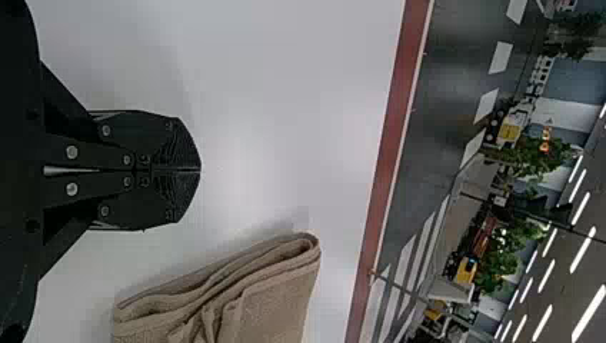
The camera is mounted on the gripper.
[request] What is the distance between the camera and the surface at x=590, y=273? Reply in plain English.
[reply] About 586 centimetres from the camera.
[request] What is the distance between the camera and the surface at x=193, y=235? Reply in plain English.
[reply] About 26 centimetres from the camera.
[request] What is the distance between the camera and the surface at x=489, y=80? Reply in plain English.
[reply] About 587 centimetres from the camera.
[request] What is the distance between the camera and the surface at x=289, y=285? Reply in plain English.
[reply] About 32 centimetres from the camera.
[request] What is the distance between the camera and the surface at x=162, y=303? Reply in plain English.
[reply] About 23 centimetres from the camera.
